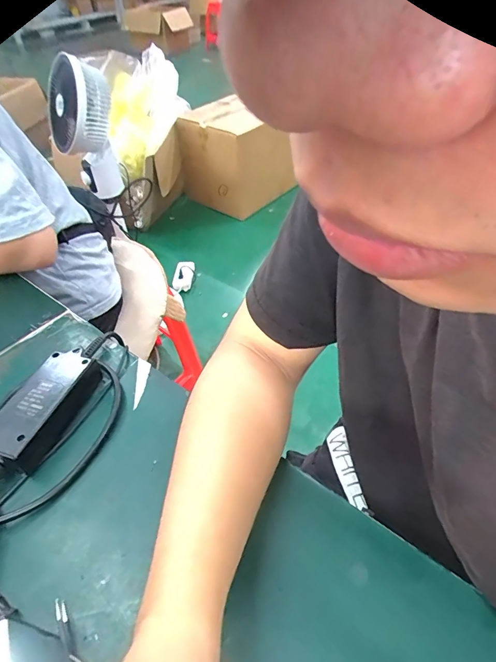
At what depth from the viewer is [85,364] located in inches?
15.74

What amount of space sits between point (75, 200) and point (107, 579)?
27.85 inches

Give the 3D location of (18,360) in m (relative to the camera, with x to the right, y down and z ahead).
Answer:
(-0.256, 0.033, 0.448)

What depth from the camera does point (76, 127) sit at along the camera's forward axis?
105.3cm

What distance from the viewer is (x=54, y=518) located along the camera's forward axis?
0.327 m

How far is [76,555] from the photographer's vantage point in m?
0.307

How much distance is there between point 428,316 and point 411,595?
0.637 ft

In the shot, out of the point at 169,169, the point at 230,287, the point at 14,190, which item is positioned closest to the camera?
the point at 14,190

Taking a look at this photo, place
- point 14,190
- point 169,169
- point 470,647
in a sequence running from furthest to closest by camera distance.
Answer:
point 169,169 > point 14,190 > point 470,647

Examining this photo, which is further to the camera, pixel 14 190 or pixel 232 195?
pixel 232 195

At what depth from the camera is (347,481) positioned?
462 millimetres

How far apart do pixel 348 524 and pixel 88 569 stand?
199mm

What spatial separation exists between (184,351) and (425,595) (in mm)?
905

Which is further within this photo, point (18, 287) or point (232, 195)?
point (232, 195)

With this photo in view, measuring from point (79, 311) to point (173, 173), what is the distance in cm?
147.8

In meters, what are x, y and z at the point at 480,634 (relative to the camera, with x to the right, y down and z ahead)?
(0.149, 0.195, 0.258)

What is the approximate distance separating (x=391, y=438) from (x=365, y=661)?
0.142 metres

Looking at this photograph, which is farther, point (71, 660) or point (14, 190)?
point (14, 190)

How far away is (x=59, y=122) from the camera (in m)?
1.086

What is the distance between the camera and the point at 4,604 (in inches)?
10.97

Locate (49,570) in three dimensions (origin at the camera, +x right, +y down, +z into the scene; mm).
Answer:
(-148, 179, 301)

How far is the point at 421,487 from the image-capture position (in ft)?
1.003

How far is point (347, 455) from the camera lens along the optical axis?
486mm
